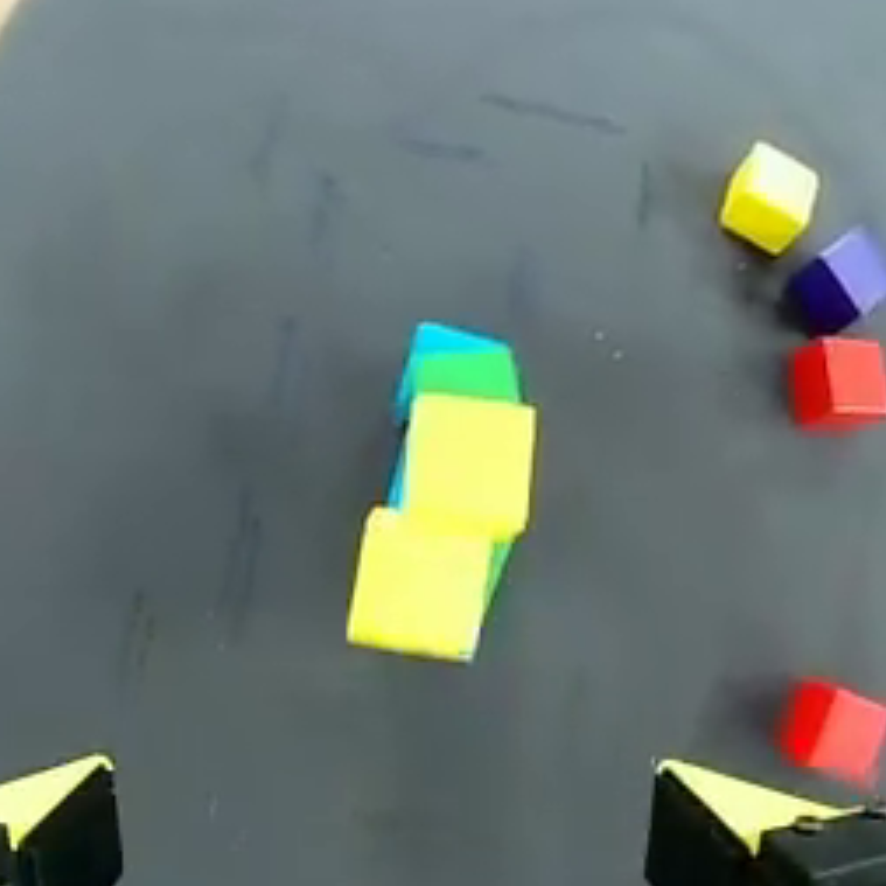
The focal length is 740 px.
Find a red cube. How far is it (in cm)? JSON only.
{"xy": [831, 730], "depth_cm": 22.0}
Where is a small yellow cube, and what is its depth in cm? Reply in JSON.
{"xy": [467, 471], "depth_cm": 17.9}
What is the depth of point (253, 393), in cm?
27.3
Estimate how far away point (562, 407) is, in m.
0.269
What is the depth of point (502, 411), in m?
0.180
